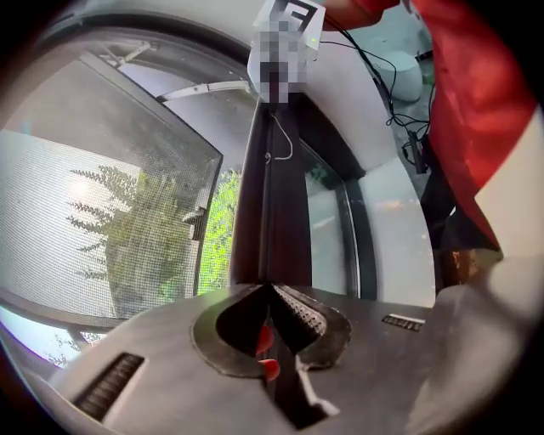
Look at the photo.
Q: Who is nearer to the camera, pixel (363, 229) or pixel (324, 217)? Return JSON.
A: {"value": "pixel (363, 229)"}
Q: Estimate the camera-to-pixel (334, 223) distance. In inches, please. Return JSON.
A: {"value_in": 29.1}
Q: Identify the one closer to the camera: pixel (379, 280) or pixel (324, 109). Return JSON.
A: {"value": "pixel (324, 109)"}
